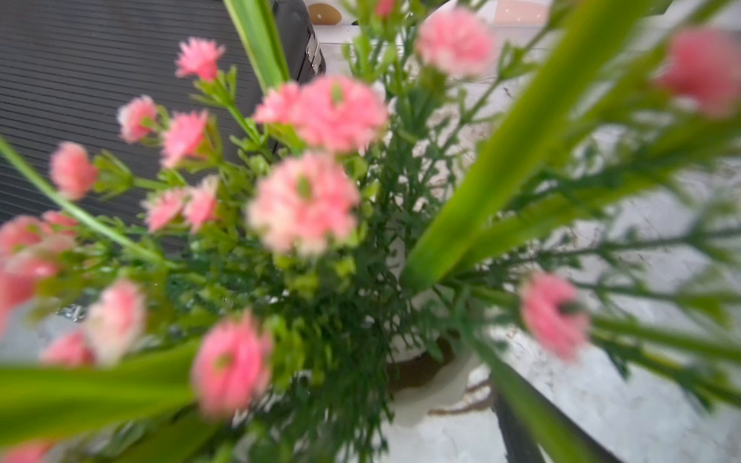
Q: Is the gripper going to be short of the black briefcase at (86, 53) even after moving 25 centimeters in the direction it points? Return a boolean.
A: False
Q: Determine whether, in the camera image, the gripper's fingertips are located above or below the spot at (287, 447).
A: Above.
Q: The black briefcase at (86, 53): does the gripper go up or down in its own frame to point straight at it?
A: Up.
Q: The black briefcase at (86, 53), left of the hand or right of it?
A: Left.
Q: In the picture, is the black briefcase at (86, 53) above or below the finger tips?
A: Above.
